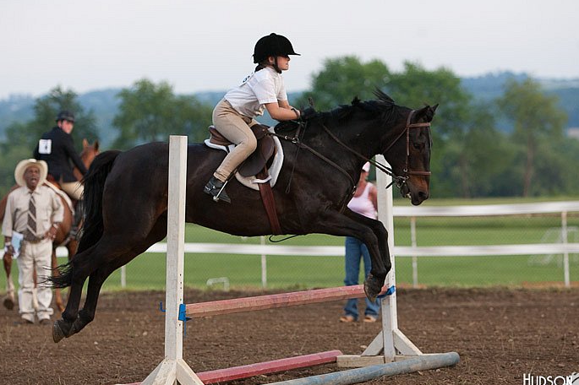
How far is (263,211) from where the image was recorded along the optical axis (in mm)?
6775

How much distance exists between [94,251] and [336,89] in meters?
72.8

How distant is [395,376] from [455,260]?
25019mm

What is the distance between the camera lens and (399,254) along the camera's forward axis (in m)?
14.6

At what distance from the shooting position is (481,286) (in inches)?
597

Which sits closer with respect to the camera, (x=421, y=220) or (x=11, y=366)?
(x=11, y=366)

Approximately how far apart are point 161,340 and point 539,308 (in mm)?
5918

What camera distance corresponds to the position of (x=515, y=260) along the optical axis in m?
31.7

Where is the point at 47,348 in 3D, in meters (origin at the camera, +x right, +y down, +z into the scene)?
(-2.78, 1.79, 9.34)

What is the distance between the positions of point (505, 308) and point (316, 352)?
4.66 meters

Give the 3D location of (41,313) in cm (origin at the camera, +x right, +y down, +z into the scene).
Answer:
(-351, 172, 1150)

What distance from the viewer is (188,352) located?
357 inches

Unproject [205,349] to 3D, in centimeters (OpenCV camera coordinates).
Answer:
(-95, 179, 925)

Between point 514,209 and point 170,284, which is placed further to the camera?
point 514,209

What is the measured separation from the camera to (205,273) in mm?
26317

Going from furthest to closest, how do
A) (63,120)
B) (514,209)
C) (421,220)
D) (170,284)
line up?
(421,220) > (514,209) > (63,120) > (170,284)

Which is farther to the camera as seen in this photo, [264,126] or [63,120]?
[63,120]

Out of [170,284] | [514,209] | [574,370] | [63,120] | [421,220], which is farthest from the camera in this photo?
[421,220]

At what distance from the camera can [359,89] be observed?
76.6 metres

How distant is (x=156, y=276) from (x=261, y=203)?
58.1ft

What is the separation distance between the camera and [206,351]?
9.11m

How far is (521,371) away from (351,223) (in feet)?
7.20

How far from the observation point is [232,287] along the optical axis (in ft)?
52.2
